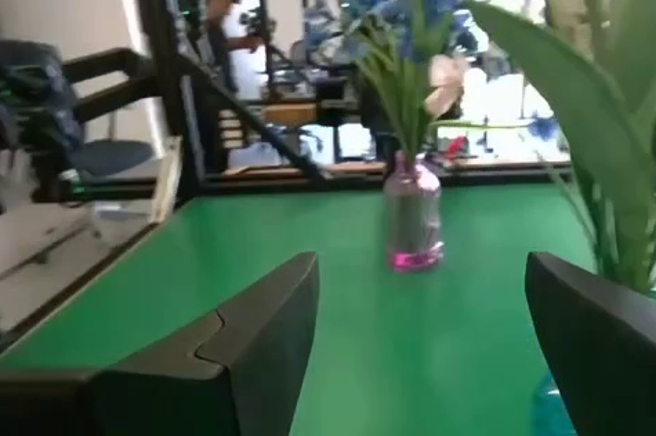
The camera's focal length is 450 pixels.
The gap between the jaw tips and the pink vase is about thirty-seven centimetres.
